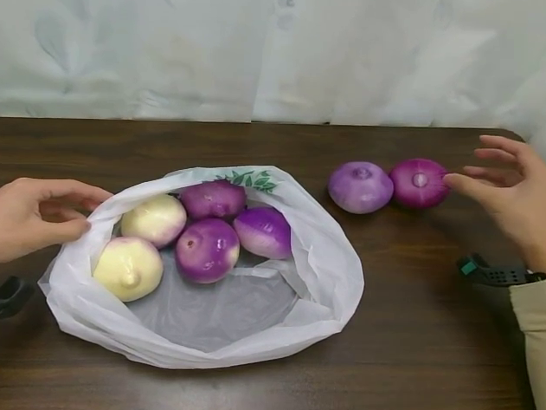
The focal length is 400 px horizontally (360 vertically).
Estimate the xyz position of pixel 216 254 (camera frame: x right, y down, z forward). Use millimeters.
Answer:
(-60, 58, 423)

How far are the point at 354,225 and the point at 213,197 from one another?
0.691ft

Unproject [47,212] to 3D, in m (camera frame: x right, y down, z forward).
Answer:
(-0.224, 0.009, 0.372)

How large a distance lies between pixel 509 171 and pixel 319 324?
334 mm

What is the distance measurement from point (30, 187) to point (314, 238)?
28.1 centimetres

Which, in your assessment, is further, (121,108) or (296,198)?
(121,108)

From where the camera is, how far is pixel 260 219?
439 mm

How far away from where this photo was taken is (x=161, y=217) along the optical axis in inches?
17.30

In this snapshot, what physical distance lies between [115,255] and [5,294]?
10.3cm

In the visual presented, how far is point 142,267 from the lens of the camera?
397 mm

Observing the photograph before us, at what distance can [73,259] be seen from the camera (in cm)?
35.1

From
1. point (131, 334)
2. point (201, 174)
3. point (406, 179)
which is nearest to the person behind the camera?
point (131, 334)

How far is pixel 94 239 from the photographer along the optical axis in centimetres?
37.9

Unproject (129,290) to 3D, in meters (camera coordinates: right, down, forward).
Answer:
(-0.143, 0.096, 0.389)

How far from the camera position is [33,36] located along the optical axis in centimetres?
45.5

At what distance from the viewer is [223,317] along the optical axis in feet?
1.43

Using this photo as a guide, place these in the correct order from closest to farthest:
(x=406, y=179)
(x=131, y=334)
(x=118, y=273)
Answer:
1. (x=131, y=334)
2. (x=118, y=273)
3. (x=406, y=179)

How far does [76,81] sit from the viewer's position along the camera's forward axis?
20.90 inches

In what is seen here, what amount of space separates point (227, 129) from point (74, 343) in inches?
15.85

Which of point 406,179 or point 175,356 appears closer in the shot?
point 175,356

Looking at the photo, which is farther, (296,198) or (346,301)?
(296,198)

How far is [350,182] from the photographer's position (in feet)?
1.74

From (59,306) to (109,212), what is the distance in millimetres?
109
